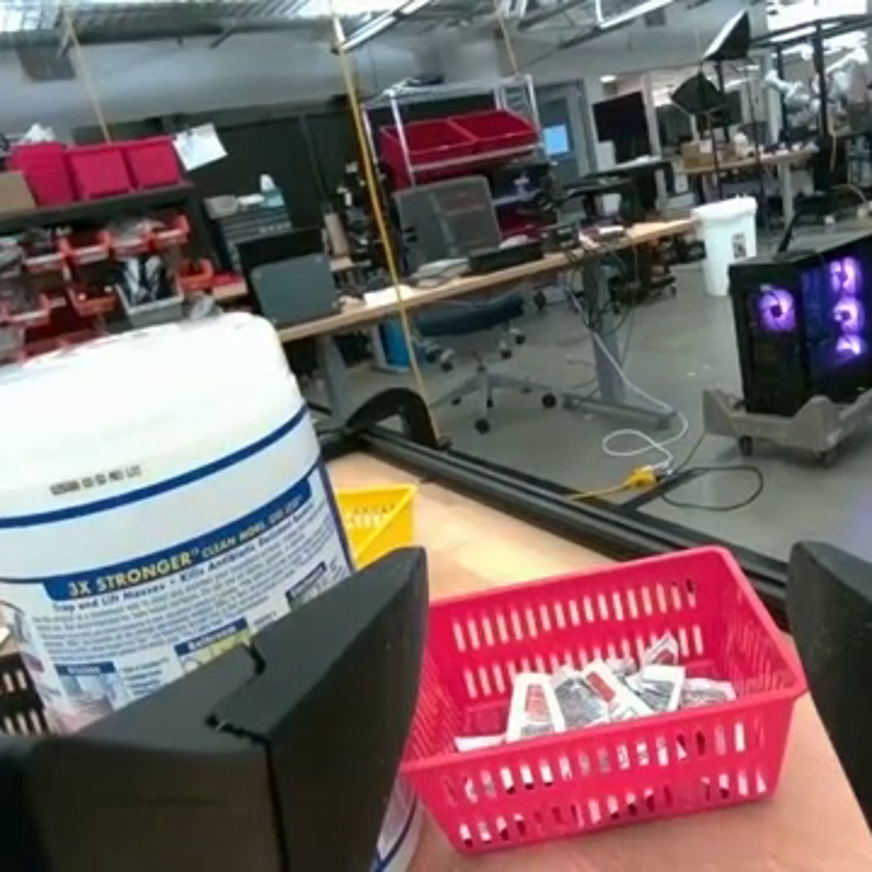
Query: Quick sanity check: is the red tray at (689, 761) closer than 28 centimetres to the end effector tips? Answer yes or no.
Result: yes
